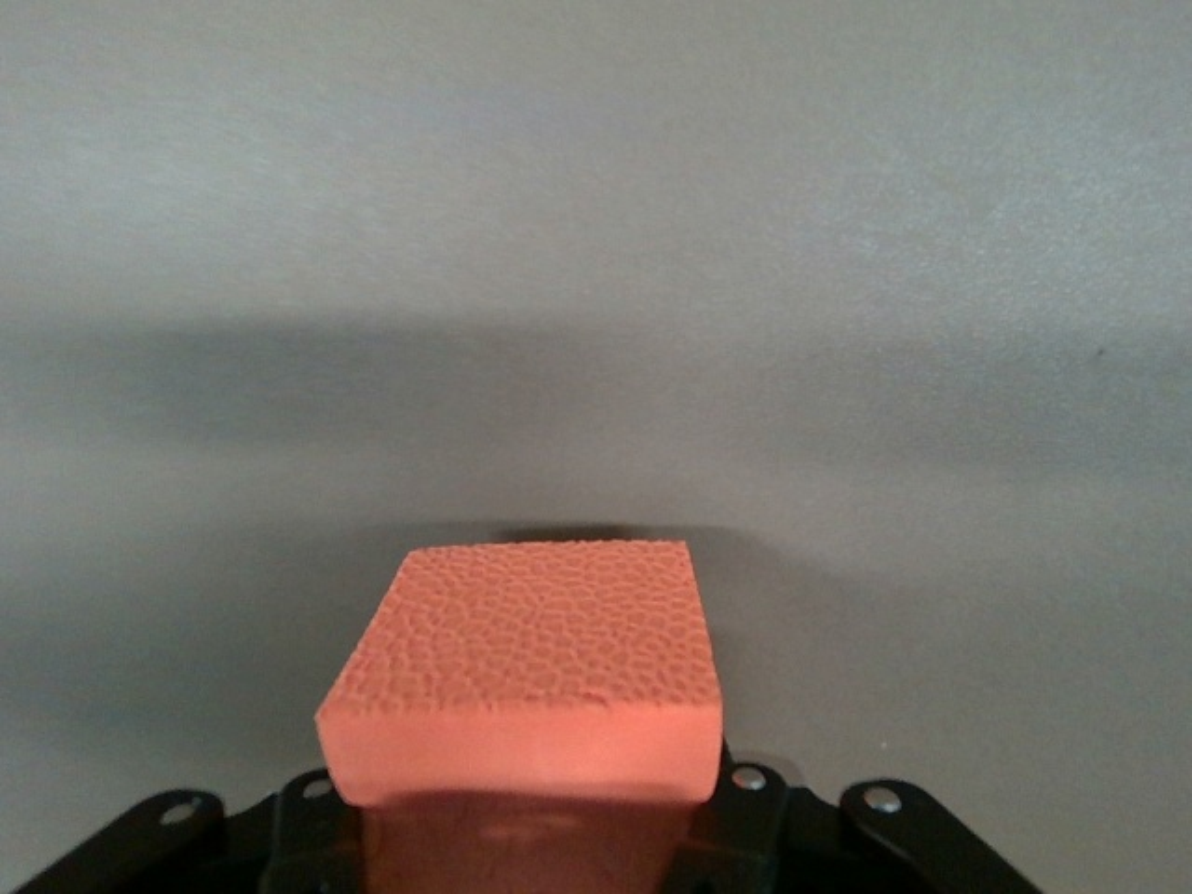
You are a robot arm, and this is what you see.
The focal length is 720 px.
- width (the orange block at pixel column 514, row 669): 2.4 in.
